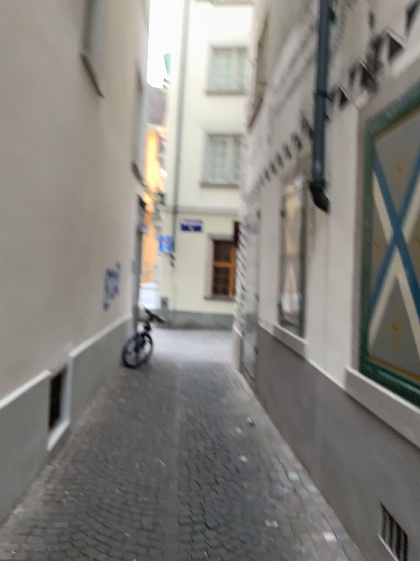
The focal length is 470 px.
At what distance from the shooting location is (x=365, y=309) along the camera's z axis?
9.09 feet

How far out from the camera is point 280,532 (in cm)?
290

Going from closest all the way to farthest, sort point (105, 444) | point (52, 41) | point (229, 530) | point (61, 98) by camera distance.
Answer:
point (229, 530)
point (52, 41)
point (61, 98)
point (105, 444)

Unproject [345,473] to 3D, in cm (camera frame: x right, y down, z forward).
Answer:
(84, 122, 296)

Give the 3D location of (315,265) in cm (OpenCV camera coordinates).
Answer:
(85, -11, 387)

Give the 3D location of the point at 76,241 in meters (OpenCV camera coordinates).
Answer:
(-1.29, -0.36, 4.53)

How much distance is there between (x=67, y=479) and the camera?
11.2 ft

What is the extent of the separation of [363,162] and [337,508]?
2.22 metres

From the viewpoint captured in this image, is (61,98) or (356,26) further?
(61,98)

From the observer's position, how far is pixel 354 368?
9.64 ft

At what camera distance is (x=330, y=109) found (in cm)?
344

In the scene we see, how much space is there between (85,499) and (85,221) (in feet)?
8.93

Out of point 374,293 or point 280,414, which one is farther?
point 280,414

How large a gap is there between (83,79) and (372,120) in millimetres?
3057

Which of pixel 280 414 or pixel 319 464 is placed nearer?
pixel 319 464

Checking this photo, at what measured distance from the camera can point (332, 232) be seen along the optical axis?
3369mm

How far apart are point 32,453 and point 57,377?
2.57 feet

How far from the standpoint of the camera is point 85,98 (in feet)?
15.4

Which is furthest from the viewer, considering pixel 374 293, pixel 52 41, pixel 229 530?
pixel 52 41

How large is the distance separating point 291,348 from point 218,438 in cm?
113

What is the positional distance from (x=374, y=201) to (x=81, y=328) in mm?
3304

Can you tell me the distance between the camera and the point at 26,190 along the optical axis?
117 inches

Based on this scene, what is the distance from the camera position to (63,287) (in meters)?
4.06
